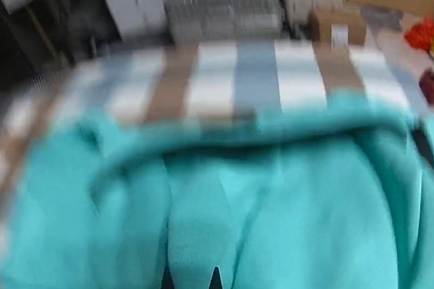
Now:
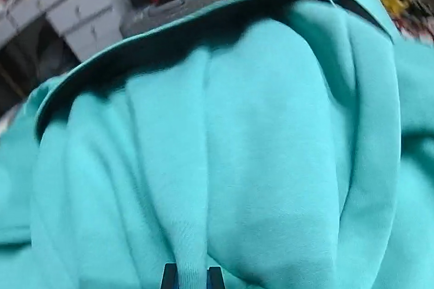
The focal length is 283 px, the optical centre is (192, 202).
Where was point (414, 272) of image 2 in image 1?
out of view
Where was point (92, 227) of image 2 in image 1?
out of view
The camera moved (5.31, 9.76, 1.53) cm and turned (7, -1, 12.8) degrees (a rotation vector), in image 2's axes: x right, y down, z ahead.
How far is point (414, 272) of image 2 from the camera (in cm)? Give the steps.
Same point in image 1: out of view, so can't triangulate
Estimated depth ≈ 11.8 cm
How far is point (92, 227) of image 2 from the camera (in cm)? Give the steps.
Same point in image 1: out of view, so can't triangulate
Estimated depth ≈ 14.7 cm
